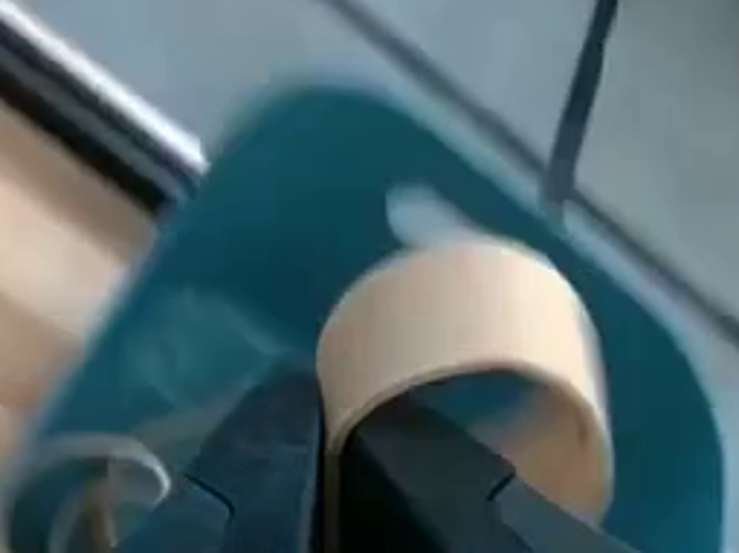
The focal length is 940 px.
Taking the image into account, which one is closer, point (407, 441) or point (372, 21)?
point (407, 441)

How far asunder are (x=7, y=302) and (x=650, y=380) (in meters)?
0.217

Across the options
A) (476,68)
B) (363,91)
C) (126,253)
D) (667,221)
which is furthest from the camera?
(667,221)

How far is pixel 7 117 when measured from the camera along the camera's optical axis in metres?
0.337

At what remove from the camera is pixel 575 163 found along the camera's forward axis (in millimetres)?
2189

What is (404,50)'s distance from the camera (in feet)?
6.549

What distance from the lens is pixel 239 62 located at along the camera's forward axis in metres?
1.694

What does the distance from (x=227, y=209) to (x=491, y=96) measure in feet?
6.149

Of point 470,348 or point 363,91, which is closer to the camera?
point 470,348

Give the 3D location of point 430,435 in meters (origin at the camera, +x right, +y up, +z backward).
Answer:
(0.005, -0.014, -0.085)

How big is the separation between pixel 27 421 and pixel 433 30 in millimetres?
1898

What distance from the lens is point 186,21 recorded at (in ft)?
5.432

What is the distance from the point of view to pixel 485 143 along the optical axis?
2.027 m

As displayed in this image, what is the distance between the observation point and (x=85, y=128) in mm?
345

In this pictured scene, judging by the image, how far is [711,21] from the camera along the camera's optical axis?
293.2 centimetres

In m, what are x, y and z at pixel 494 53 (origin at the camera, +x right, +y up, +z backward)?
(0.274, 0.511, -2.186)

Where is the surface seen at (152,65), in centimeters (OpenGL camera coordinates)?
(-37.6, 36.4, -156.9)

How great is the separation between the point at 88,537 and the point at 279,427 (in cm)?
22.9

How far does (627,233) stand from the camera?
2.202m

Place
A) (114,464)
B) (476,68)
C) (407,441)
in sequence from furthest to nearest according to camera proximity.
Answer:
(476,68) > (114,464) > (407,441)

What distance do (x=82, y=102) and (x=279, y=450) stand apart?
0.980 feet

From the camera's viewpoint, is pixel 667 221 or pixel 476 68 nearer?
pixel 476 68

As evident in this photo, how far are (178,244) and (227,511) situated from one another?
23.5cm
